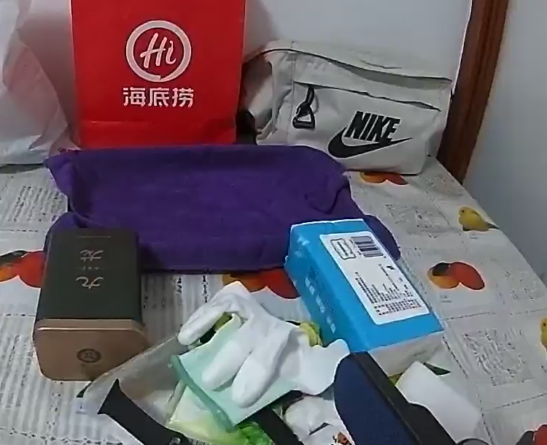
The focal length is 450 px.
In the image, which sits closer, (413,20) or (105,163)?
(105,163)

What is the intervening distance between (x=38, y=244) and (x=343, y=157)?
17.65 inches

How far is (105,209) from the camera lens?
49.1 cm

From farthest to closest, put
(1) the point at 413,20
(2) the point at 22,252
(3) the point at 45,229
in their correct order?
1. (1) the point at 413,20
2. (3) the point at 45,229
3. (2) the point at 22,252

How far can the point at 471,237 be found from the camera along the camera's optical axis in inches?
24.07

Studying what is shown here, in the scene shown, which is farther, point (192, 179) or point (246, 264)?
point (192, 179)

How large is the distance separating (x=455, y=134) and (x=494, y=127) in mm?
94

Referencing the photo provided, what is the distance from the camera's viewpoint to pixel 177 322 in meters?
0.39

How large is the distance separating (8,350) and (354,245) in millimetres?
326

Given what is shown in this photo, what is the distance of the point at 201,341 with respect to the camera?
32.6cm

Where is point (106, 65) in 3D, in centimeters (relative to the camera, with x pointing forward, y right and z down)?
(53.6, -21.1, -21.0)

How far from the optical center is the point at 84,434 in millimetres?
272

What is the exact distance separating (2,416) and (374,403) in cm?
28.9

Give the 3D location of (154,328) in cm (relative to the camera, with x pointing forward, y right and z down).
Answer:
(37.4, -10.1, 9.3)

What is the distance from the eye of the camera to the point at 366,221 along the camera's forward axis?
20.10 inches

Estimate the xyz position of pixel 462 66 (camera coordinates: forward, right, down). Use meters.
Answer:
(0.822, 0.402, -0.306)

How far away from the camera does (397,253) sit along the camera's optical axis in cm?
53.6

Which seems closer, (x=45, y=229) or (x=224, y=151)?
(x=45, y=229)

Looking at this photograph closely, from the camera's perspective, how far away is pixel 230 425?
10.71 inches

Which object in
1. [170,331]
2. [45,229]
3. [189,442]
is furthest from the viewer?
[45,229]

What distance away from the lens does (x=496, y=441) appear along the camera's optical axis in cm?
33.7

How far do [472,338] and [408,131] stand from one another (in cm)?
35.4

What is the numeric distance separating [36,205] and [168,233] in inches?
6.67
